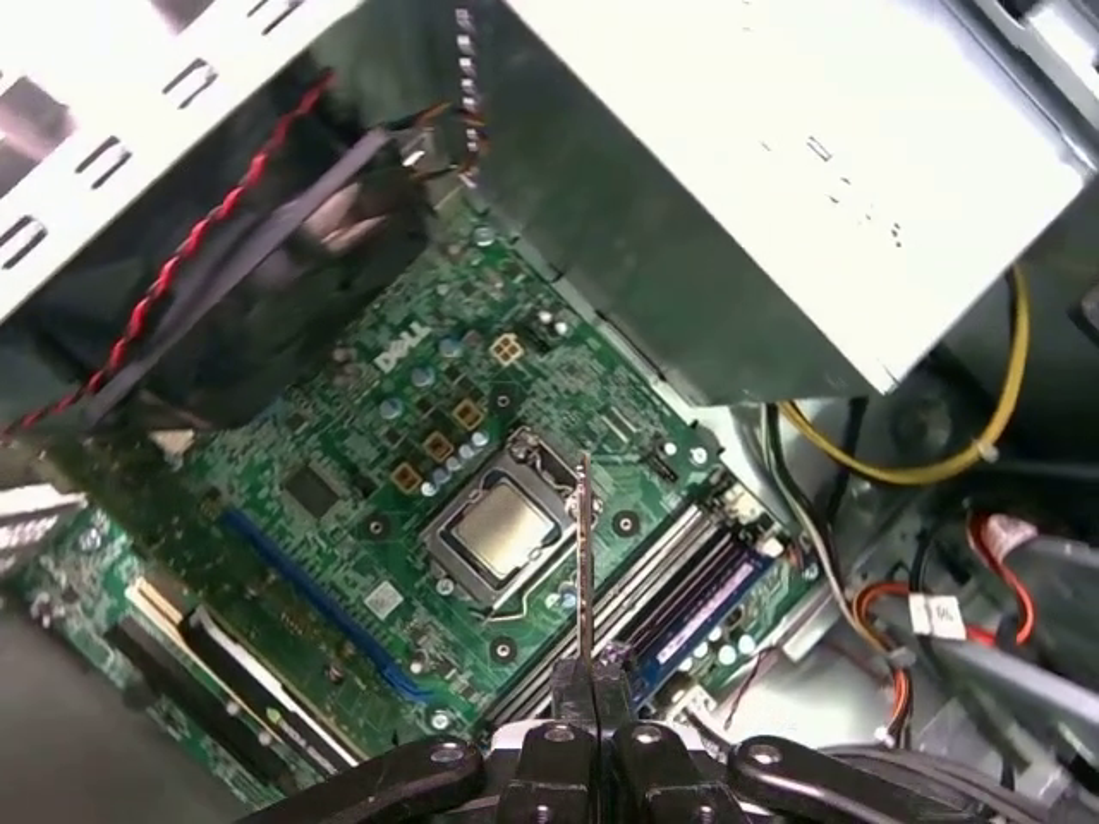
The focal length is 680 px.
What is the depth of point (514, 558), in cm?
28.6
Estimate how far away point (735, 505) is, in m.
0.29
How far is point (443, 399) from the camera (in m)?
0.29
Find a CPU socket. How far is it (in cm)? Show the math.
Pixel: (498, 533)
Endpoints: (455, 580), (565, 464)
Span in pixels = sqrt((565 - 455)**2 + (580 - 464)**2) = 160 px
Actual span ~ 6.7 cm
Depth = focal length * actual span / span in pixels = 680 * 6.7 / 160 = 28.5 cm
